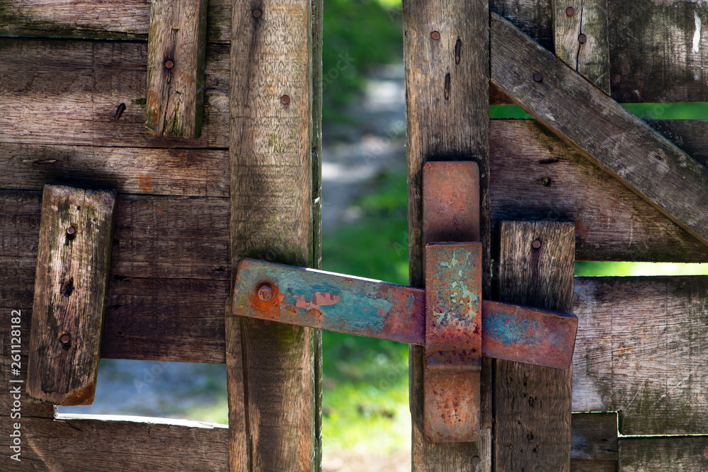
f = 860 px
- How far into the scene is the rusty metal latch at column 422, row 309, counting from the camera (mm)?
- Its depth is about 917 mm.
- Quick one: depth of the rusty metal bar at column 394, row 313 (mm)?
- Roughly 917 mm.
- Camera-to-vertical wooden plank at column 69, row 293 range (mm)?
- It's 974 mm away.
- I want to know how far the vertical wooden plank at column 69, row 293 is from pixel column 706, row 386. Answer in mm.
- Somewhere around 743 mm.
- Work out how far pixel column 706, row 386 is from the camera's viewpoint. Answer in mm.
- Looks like 998 mm.
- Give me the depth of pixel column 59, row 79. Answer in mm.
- Its depth is about 987 mm.
